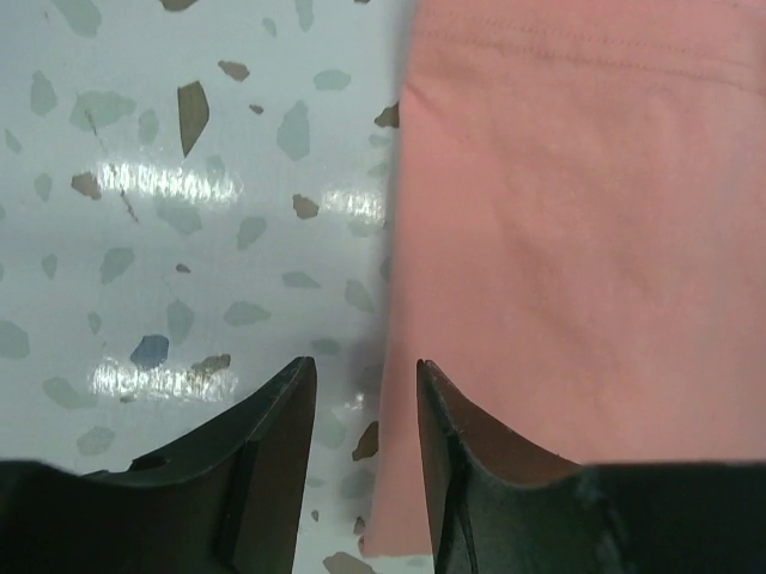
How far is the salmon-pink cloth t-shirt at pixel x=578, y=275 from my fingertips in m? Approx. 0.102 m.
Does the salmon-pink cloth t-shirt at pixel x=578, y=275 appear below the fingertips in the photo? No.
